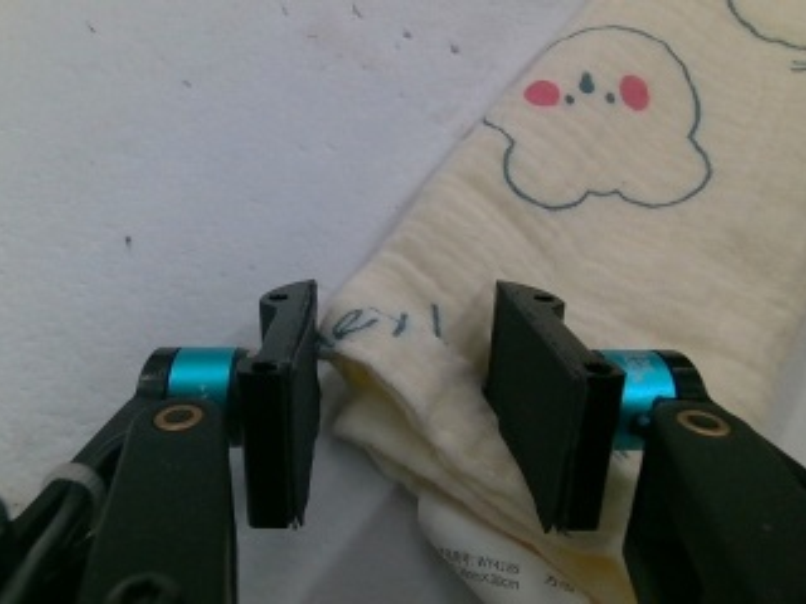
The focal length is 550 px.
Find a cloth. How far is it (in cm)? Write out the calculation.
Location: (641, 192)
Opposite edges: (481, 126), (787, 348)
Apparent span = √((787 − 481)² + (348 − 126)²) = 378 px
Physical span ≈ 8.8 cm
Distance from the camera = focal length × physical span / apparent span = 550 × 8.8 / 378 = 12.8 cm
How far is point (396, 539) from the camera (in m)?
0.101
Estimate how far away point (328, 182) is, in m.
0.132
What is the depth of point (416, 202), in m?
0.122
